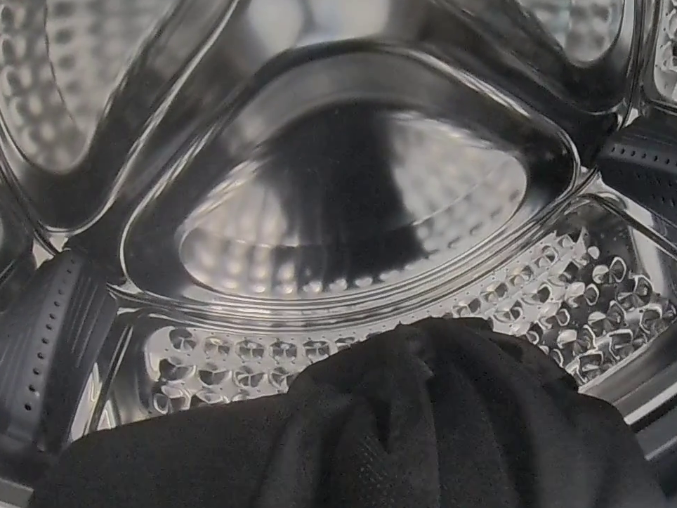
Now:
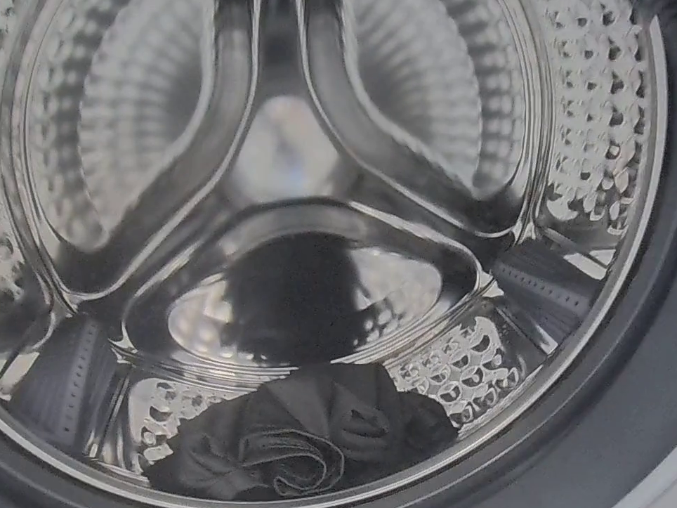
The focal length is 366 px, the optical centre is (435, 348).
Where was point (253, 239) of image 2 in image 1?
[285, 113]
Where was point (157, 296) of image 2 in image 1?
[163, 213]
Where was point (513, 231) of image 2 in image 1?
[615, 110]
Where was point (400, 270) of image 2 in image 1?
[477, 155]
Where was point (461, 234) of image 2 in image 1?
[553, 107]
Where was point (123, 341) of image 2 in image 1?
[123, 281]
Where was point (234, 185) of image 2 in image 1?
[250, 36]
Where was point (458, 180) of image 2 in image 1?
[551, 33]
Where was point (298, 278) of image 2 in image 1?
[346, 169]
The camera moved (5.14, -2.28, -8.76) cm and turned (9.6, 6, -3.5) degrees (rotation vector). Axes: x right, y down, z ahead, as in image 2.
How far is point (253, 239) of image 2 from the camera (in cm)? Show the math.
Same point in image 1: (285, 113)
Lens distortion: too large to triangulate
Depth: about 29.3 cm
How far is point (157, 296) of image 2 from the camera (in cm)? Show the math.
Same point in image 1: (163, 213)
Lens distortion: too large to triangulate
Depth: about 29.2 cm
